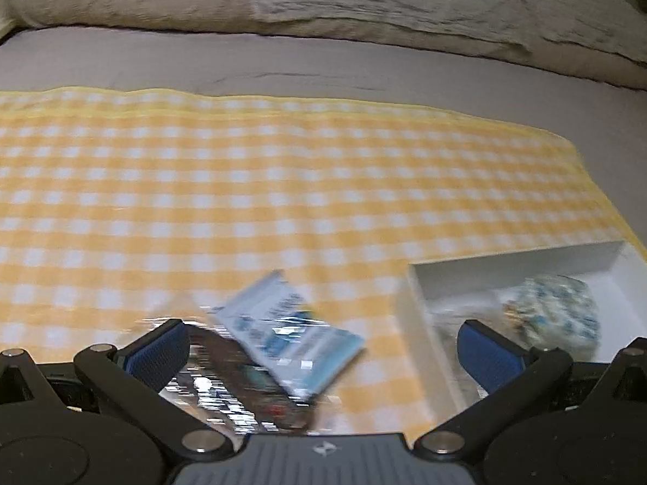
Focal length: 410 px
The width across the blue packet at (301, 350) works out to 56 mm.
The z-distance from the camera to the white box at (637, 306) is 377 mm.
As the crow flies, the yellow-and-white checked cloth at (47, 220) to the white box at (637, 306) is 657 mm.
